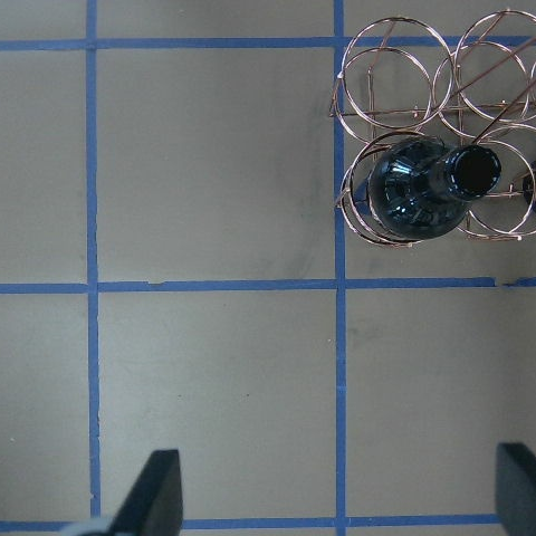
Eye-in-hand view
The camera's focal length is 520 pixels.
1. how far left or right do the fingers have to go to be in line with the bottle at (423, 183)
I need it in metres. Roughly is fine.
I'd say 0.07m right.
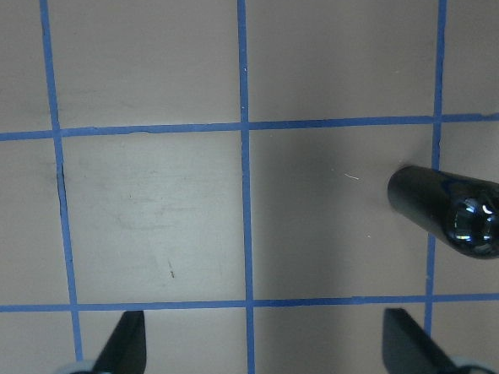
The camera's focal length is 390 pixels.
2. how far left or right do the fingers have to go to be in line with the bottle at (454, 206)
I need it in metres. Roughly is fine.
I'd say 0.19m right.
